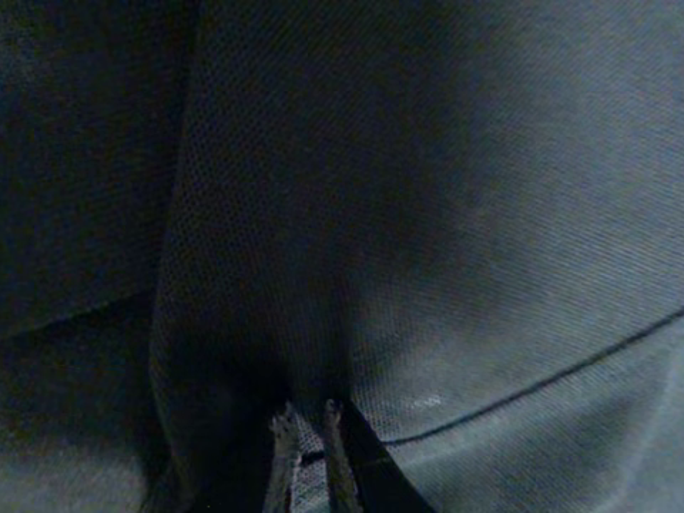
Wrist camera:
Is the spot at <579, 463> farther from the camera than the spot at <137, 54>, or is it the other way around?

the spot at <579, 463>

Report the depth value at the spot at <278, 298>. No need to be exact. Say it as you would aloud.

eight centimetres

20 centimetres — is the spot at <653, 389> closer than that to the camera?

yes

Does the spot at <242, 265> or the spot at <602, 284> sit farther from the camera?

the spot at <602, 284>

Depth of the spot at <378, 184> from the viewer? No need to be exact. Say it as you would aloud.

eight centimetres

